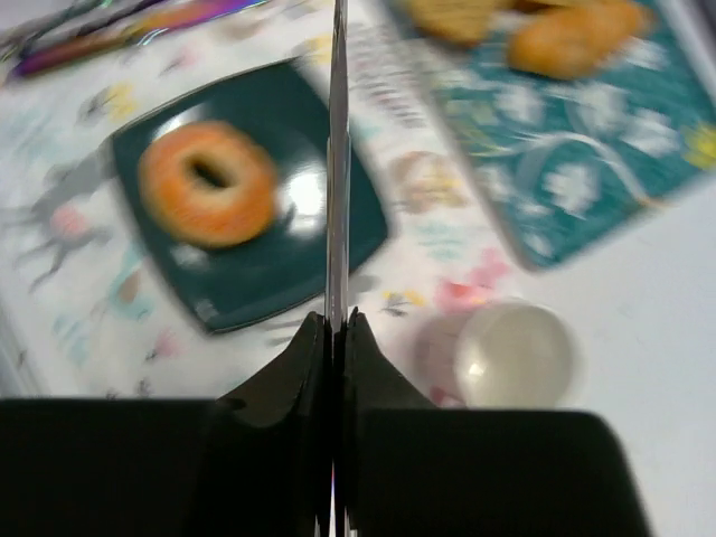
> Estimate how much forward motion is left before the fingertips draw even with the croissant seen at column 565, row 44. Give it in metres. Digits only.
0.309
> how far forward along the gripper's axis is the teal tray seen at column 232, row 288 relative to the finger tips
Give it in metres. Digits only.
0.120
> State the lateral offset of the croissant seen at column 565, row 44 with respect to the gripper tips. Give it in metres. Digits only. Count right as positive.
+0.182
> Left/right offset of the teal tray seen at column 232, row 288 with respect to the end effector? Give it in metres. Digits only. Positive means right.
-0.090
